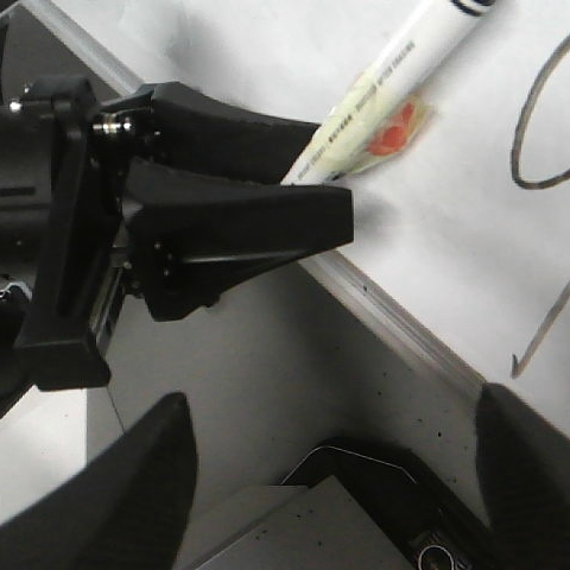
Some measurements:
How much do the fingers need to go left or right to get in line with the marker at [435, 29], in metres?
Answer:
0.031 metres right
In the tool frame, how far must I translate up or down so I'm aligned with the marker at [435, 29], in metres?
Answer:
0.077 metres up
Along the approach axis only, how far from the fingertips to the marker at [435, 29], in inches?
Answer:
approx. 3.3 inches
